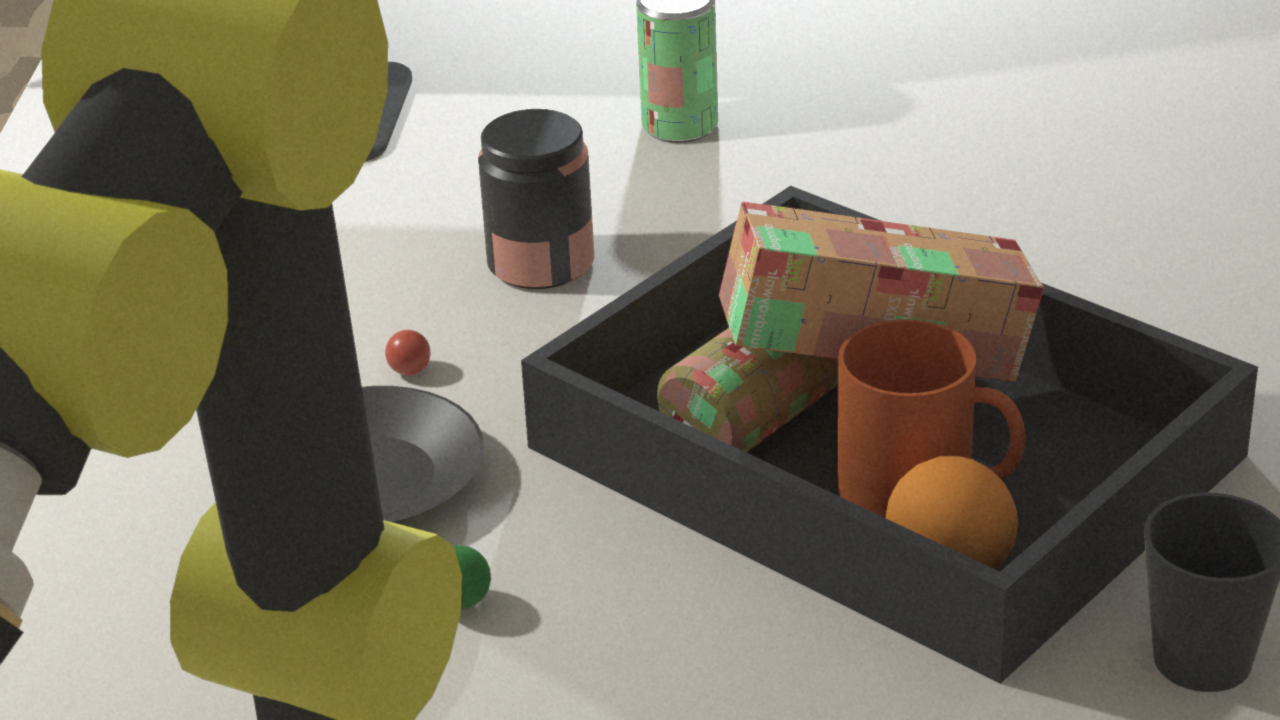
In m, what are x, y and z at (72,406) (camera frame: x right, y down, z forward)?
(-0.230, 0.019, 1.011)

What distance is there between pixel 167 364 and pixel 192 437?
74.2 cm

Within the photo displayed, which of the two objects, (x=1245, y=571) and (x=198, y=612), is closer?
(x=198, y=612)

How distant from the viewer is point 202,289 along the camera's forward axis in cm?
107.0

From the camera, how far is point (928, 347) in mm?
1679

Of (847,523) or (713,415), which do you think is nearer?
(847,523)

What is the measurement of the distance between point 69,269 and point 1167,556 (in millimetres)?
784

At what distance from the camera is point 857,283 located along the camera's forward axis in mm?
1663

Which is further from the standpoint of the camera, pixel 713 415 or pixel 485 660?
pixel 713 415

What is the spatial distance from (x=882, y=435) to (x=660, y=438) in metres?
0.147

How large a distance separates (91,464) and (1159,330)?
75.4 centimetres

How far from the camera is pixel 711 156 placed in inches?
82.46

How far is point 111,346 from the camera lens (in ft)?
3.332

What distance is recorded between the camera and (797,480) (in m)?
1.592

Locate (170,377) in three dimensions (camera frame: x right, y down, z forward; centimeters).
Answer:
(-20.0, 0.7, 106.1)

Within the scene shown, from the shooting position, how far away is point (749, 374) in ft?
5.567

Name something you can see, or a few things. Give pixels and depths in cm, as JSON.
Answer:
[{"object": "can", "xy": [677, 68], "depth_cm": 207.2}, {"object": "mug", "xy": [909, 420], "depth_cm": 161.2}]

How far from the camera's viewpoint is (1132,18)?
2274 mm
